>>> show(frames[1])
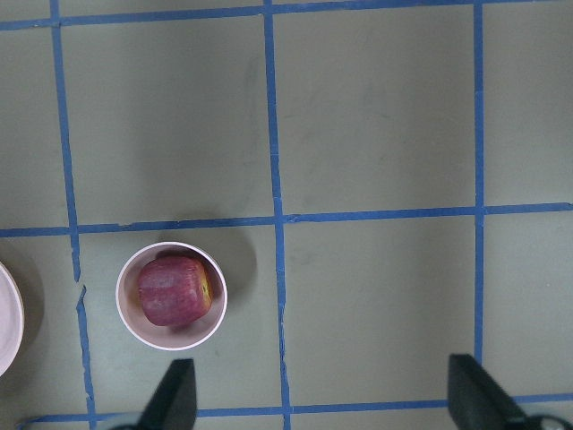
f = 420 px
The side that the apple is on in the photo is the left.
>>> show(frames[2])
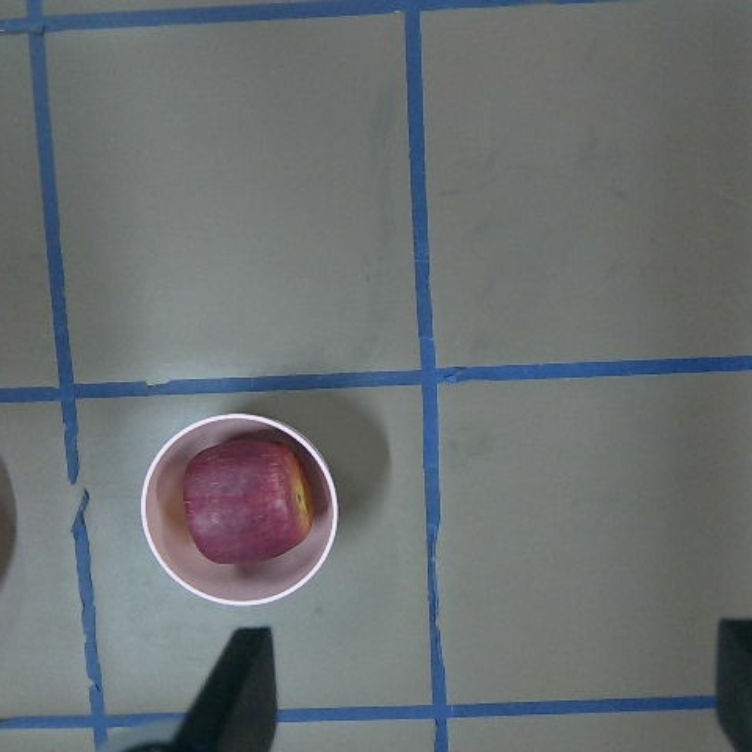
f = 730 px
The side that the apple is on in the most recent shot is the left.
